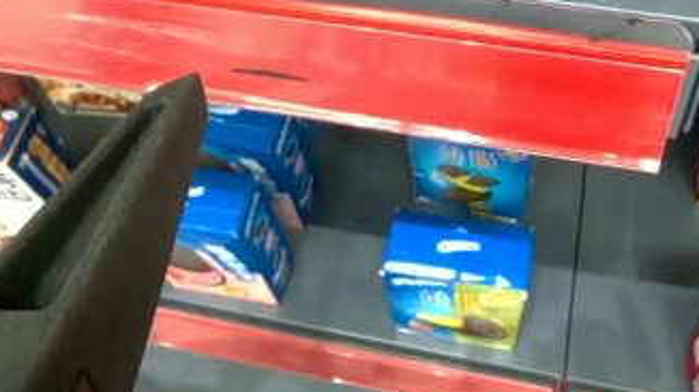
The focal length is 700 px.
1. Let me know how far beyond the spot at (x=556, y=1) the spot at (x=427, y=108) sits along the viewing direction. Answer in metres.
About 0.029 metres.
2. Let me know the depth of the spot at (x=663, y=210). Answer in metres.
About 0.573 metres.
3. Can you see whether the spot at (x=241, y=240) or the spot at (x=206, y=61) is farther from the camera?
The spot at (x=241, y=240).
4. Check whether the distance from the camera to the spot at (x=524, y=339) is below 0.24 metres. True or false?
False.
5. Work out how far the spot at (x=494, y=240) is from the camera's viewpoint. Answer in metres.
About 0.453 metres.
